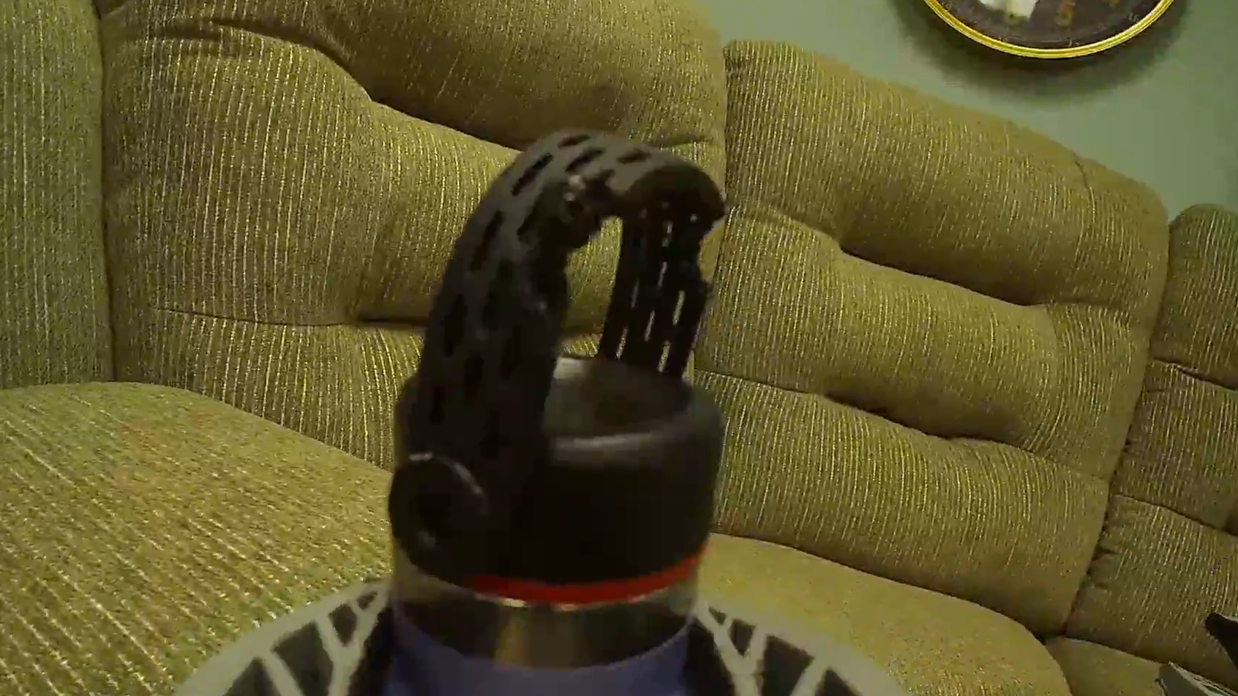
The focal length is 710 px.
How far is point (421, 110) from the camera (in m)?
0.668
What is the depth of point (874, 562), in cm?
88.4
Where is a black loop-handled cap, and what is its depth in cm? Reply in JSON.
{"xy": [553, 471], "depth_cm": 8.9}
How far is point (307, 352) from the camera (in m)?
0.571
